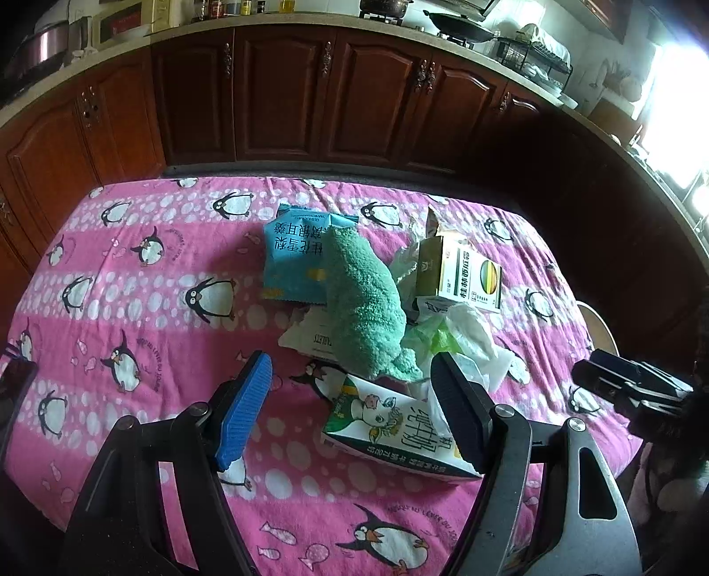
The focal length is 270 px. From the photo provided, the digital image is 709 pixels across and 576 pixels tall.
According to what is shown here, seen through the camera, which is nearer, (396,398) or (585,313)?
(396,398)

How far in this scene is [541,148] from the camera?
3.696ft

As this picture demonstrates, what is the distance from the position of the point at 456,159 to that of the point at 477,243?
116.9cm

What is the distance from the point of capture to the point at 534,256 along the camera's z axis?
14.17 inches

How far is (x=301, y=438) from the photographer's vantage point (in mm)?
182

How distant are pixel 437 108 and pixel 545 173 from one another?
2.404 feet

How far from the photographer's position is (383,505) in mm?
149

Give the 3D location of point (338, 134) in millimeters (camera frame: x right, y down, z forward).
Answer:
(-59, -716, 1112)

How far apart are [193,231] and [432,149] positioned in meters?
1.276

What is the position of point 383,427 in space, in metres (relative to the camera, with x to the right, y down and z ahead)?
(0.021, 0.090, 0.162)

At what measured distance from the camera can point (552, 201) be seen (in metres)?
1.139

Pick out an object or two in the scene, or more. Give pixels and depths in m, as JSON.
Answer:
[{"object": "white medicine box", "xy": [470, 277], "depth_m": 0.228}, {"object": "blue snack packet", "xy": [293, 262], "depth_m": 0.241}, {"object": "fuzzy green cloth", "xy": [368, 306], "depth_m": 0.176}, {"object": "flattened green-and-white carton", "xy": [395, 426], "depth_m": 0.164}, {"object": "tabletop", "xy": [146, 319], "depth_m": 0.208}]

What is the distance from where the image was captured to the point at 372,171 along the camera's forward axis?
1.301 meters

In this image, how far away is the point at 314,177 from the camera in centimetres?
124.1

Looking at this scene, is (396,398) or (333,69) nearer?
(396,398)

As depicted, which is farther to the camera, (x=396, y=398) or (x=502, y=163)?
(x=502, y=163)

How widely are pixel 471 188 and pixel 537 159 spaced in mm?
474

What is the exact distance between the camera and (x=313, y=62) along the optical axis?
804 millimetres
